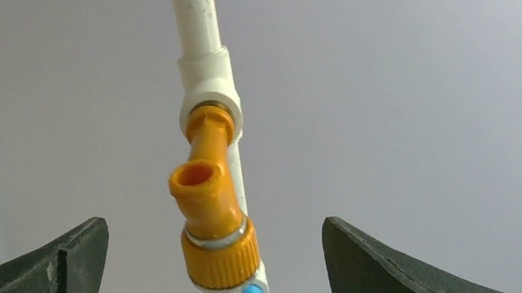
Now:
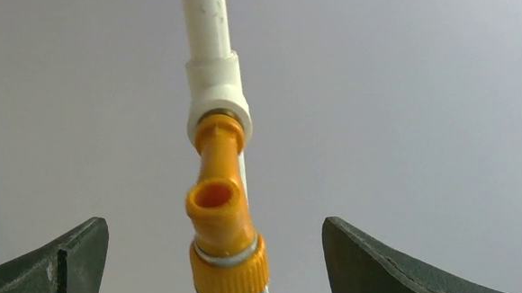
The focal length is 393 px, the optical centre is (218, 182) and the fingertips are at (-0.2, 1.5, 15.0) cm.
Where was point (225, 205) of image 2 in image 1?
[205, 182]
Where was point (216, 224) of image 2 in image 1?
[196, 200]
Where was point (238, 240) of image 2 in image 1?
[224, 222]
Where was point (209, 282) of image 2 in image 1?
[199, 266]
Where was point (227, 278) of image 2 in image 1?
[216, 260]
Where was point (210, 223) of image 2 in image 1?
[191, 200]
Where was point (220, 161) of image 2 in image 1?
[207, 147]
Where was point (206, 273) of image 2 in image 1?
[196, 257]
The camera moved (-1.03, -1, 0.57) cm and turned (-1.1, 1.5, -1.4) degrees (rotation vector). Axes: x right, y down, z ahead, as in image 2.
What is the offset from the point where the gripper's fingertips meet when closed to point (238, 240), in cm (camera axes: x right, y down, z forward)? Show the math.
In image 1: (224, 222)
Lens distortion: small
With the camera's turn undone = (224, 222) rotated by (1.1, -1.5, 1.4) degrees = (213, 214)
Shift in y = 214 - 240 = -26 px
Pixels from centre = 214 - 182 = 32 px
Depth = (focal length · move down - pixels from centre · move ahead) / shift = (393 · (-1) - 32 · 0.57) / (-26) = (-393 - 18.24) / (-26) = -411.24 / (-26) = 15.8 cm
Right of the camera = (x - centre x) · depth / focal length = (238 - 218) · 15.8 / 393 = 0.8 cm
Down from the camera = (y - centre y) · depth / focal length = (240 - 182) · 15.8 / 393 = 2.3 cm
From the fingertips = (right, down, depth) - fingertips = (0.8, 2.3, 15.8) - (-0.2, 1.5, 15.0) = (1.0, 0.8, 0.8) cm
Would closing now pinch that exact spot? maybe
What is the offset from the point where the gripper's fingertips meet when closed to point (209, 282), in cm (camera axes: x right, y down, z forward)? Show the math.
In image 1: (199, 266)
Lens distortion: small
With the camera's turn undone = (199, 266) rotated by (1.1, -1.5, 1.4) degrees = (187, 258)
Shift in y = 258 - 282 = -24 px
Pixels from centre = 258 - 182 = 76 px
Depth = (focal length · move down - pixels from centre · move ahead) / shift = (393 · (-1) - 76 · 0.57) / (-24) = (-393 - 43.32) / (-24) = -436.32 / (-24) = 18.2 cm
Right of the camera = (x - centre x) · depth / focal length = (209 - 218) · 18.2 / 393 = -0.4 cm
Down from the camera = (y - centre y) · depth / focal length = (282 - 182) · 18.2 / 393 = 4.6 cm
From the fingertips = (right, down, depth) - fingertips = (-0.4, 4.6, 18.2) - (-0.2, 1.5, 15.0) = (-0.2, 3.1, 3.2) cm
Would closing now pinch that exact spot? no
